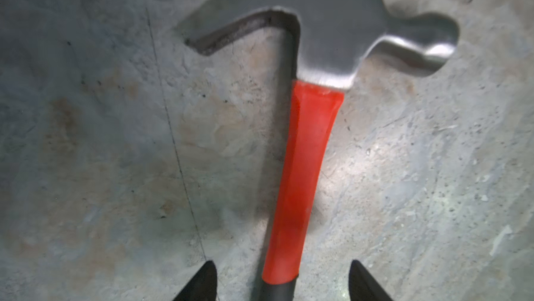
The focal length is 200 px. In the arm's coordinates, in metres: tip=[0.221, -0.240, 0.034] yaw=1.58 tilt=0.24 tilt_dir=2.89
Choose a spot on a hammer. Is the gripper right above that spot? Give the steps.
Hammer: pixel (330, 9)
Where the gripper would land: (281, 257)
Error right in the image ≈ 0.019 m
Error up in the image ≈ 0.104 m
Image right, in the arm's axes = (cos(yaw), sin(yaw)) = (cos(1.58), sin(1.58)) = (-0.009, 1.000)
Image up, in the arm's axes = (-sin(yaw), cos(yaw)) = (-1.000, -0.009)
Move = error right × image right + error up × image up = 0.019 × (-0.009, 1.000) + 0.104 × (-1.000, -0.009) = (-0.104, 0.018) m
Goal = tip + move = (0.221, -0.240) + (-0.104, 0.018) = (0.117, -0.222) m
Distance to move = √((-0.104)² + 0.018²) = 0.106 m
Lined up (within 0.02 m)? 0.106 ≥ 0.02, so no
